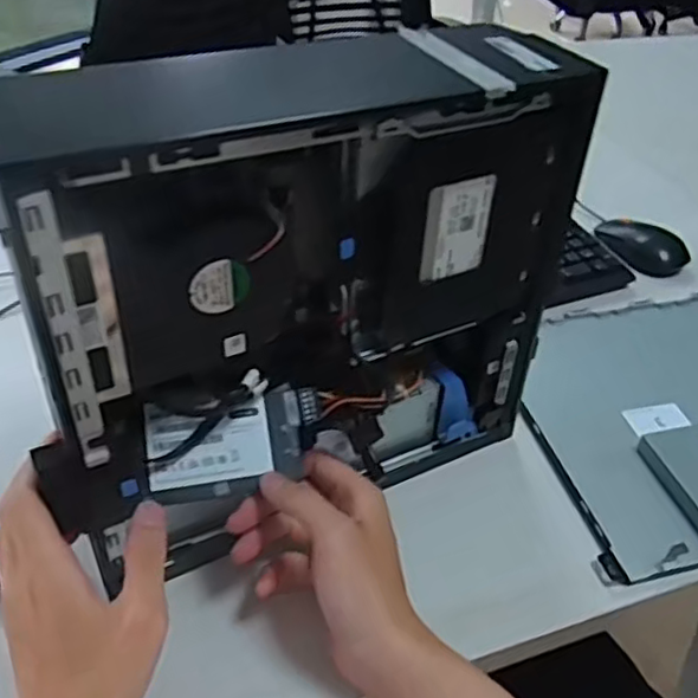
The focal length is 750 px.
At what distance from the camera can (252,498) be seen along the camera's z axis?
0.450 m

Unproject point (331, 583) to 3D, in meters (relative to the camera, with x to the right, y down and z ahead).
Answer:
(-0.009, 0.125, 0.407)

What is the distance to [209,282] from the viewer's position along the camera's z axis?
0.387 meters

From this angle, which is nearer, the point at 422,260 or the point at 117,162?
the point at 117,162

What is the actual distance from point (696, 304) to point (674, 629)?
0.610 m

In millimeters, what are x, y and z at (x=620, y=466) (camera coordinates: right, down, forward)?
(253, 109, 694)

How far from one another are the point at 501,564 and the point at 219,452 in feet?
0.731

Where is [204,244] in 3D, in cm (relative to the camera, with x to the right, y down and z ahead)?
(-7.1, -5.2, 37.2)

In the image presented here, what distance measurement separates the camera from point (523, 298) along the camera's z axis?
49.6 cm

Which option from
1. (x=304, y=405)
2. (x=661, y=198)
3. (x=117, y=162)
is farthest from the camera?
(x=661, y=198)

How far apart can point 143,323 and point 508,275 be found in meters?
0.229

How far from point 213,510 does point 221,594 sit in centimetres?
5.2

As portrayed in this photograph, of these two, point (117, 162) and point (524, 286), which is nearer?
point (117, 162)

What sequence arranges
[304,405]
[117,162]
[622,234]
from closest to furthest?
[117,162] < [304,405] < [622,234]

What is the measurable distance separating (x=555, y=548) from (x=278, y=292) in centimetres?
26.8

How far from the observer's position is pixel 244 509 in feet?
1.469

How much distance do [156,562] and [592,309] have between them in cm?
48.2

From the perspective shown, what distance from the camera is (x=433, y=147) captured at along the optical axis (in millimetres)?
385

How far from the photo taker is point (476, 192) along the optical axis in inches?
16.52

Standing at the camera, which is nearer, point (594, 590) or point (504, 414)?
point (594, 590)

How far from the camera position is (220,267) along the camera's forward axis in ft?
1.261

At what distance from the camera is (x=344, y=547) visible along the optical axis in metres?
0.405

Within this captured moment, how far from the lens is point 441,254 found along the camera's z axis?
0.435 m
